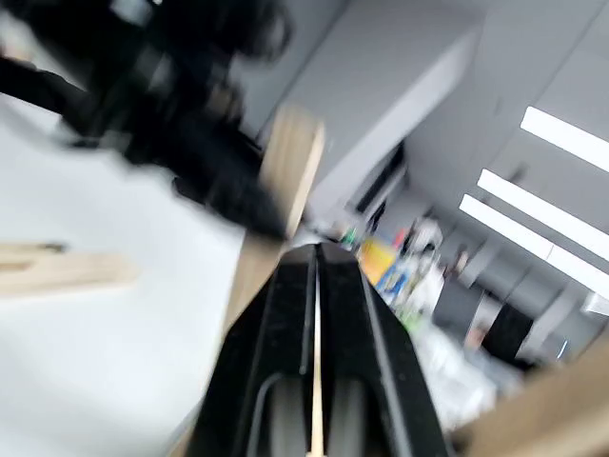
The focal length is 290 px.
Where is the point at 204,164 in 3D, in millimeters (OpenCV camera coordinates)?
(-54, -41, 150)

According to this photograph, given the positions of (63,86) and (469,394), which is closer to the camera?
(63,86)

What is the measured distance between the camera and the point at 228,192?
0.150m

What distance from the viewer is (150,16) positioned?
14.0cm

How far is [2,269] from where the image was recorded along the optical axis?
0.750ft

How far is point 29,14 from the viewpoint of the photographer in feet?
0.452

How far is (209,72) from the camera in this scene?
0.494ft

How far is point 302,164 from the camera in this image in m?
0.156

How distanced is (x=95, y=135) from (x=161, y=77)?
0.144 feet

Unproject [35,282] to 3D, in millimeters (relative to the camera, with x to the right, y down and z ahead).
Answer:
(-220, 31, 233)

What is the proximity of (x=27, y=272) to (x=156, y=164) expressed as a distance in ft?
0.612

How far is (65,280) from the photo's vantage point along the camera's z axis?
0.845 feet

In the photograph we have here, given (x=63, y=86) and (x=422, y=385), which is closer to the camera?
(x=422, y=385)

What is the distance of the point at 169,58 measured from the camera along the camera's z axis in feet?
0.468

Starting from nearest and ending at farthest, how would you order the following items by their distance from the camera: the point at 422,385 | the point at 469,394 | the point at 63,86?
1. the point at 422,385
2. the point at 63,86
3. the point at 469,394

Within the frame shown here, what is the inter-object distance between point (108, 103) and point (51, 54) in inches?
1.63

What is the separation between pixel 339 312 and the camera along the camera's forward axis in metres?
0.062

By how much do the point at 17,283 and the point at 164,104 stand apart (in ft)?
0.651

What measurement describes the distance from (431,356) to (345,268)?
0.614 metres

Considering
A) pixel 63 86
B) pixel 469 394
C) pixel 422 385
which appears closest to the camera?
pixel 422 385

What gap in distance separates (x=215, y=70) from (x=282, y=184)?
2.67 inches

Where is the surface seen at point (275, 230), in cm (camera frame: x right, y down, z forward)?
(-1.7, -0.7, 15.4)

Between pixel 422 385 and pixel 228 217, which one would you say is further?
pixel 228 217
